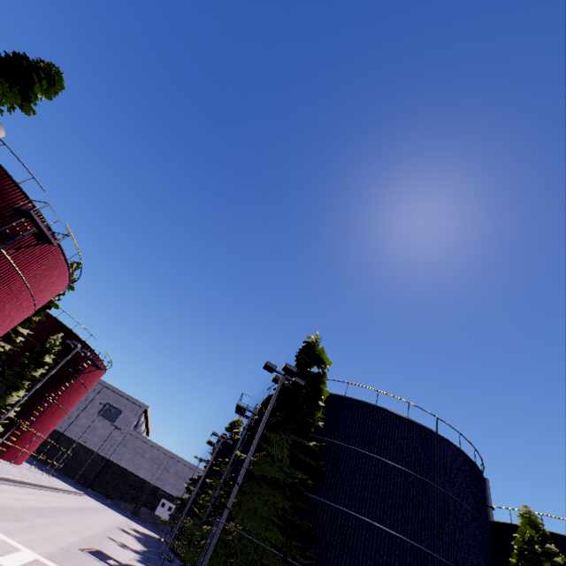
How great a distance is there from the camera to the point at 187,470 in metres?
57.1

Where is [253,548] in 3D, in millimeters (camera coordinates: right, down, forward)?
(-1211, 10865, 11570)

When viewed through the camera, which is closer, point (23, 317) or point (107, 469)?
point (23, 317)

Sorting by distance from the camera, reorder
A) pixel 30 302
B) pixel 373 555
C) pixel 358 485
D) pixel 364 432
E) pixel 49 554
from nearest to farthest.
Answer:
pixel 49 554 < pixel 373 555 < pixel 358 485 < pixel 364 432 < pixel 30 302

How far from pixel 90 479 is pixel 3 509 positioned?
1995 inches

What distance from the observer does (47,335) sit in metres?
31.2

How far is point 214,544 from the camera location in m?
10.8

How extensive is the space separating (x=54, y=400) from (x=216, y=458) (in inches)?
808

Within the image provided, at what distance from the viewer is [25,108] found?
16031mm

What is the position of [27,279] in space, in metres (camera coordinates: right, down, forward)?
(-17.43, -0.27, 19.33)

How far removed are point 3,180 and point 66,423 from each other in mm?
56212

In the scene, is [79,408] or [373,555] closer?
[373,555]

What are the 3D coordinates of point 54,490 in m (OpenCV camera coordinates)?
(-22.51, 20.42, 27.86)

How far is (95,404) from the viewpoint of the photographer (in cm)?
5831

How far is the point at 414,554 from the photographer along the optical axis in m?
14.0

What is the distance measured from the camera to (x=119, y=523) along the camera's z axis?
32031mm

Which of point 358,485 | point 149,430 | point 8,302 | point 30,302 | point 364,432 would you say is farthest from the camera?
point 149,430

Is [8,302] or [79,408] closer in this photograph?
[8,302]

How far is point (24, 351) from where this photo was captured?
96.8ft

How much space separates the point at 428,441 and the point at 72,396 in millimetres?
38542

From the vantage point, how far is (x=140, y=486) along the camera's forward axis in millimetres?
56219

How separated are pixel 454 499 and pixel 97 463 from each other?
6168 centimetres

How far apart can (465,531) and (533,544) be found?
584cm
